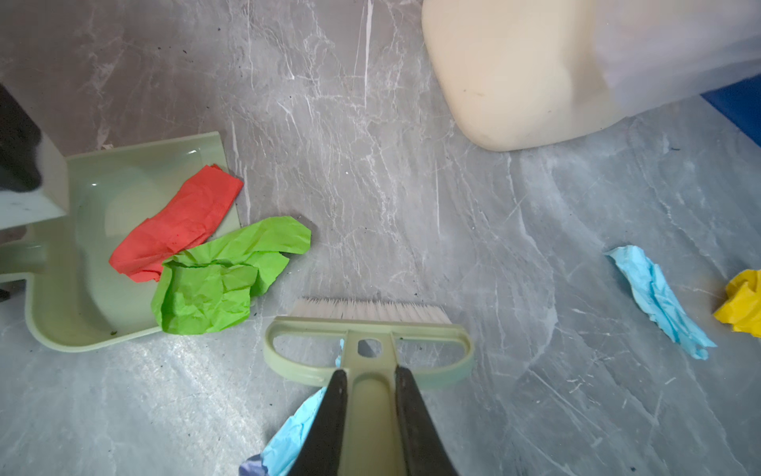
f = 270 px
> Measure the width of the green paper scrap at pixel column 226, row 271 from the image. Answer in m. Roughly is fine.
0.06
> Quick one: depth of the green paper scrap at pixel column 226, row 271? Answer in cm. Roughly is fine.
18
